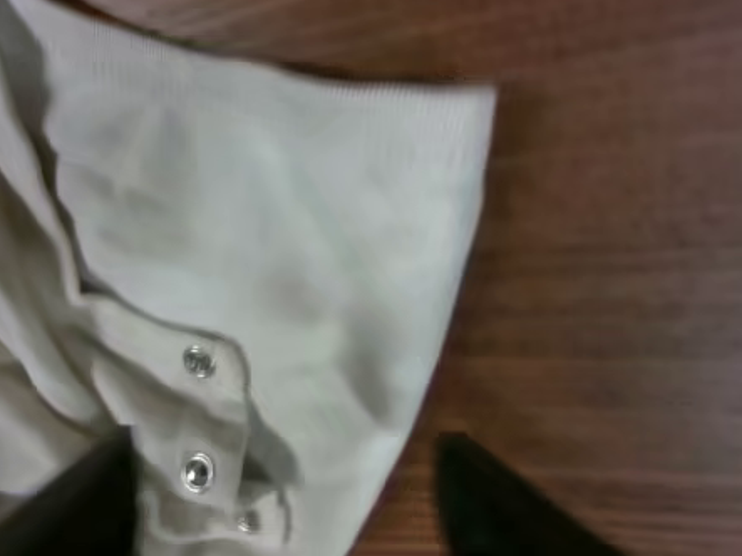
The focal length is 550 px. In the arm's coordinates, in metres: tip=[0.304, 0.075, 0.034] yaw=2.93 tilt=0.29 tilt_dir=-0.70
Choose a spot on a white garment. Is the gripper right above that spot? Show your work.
White garment: pixel (79, 200)
Where the gripper would land: (344, 345)
Offset right in the picture: about -0.072 m
Offset up in the picture: about 0.033 m
Picture right, in the arm's axes = (cos(yaw), sin(yaw)) = (cos(2.93), sin(2.93)) = (-0.978, 0.210)
Picture up, in the arm's axes = (-sin(yaw), cos(yaw)) = (-0.210, -0.978)
Move = offset right * picture right + offset up * picture up = -0.072 * (-0.978, 0.210) + 0.033 * (-0.210, -0.978) = (0.063, -0.047) m
Goal = tip + move = (0.304, 0.075) + (0.063, -0.047) = (0.367, 0.028) m
Length of the move = sqrt(0.063^2 + (-0.047)^2) = 0.079 m
Lined up (within 0.02 m)? 0.079 >= 0.02, so no
